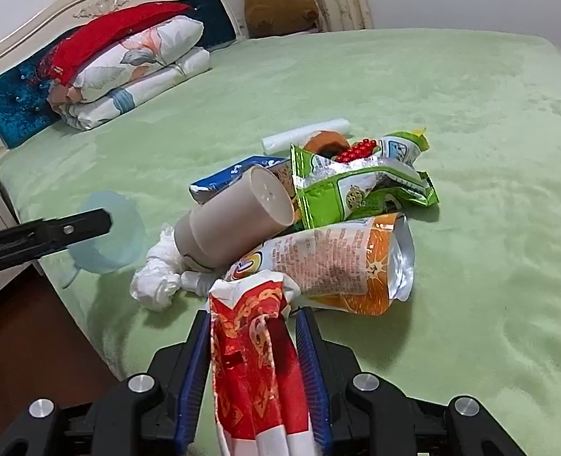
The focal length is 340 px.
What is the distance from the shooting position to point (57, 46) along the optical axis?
3.314 feet

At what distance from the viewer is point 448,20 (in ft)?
5.56

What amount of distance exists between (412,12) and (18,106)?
2.39m

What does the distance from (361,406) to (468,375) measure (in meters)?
0.12

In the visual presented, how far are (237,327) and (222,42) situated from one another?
2.26 metres

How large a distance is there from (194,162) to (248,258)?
1.007 feet

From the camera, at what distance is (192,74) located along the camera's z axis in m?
1.32

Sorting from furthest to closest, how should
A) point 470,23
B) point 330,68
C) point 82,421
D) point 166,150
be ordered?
point 470,23
point 330,68
point 166,150
point 82,421

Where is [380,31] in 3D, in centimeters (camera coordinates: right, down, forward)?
(49.6, -94.4, 138.3)

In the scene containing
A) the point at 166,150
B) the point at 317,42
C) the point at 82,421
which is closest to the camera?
the point at 82,421

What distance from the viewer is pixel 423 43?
95.4 cm

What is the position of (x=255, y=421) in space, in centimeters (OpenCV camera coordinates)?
(-0.6, 5.5, 8.6)

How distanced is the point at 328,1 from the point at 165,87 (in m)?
1.54

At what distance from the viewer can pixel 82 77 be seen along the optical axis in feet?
3.22

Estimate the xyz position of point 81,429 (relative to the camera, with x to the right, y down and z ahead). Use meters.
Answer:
(-0.045, 0.046, 0.057)

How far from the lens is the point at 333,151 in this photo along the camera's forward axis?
0.35 meters

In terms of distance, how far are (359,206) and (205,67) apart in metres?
1.41

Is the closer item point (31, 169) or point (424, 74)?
point (424, 74)

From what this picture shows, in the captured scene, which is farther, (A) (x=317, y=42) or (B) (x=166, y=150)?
(A) (x=317, y=42)

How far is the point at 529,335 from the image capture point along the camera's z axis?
0.15 metres

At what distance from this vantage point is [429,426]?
0.06 meters

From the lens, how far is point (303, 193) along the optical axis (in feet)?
0.76

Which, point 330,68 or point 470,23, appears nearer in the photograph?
point 330,68
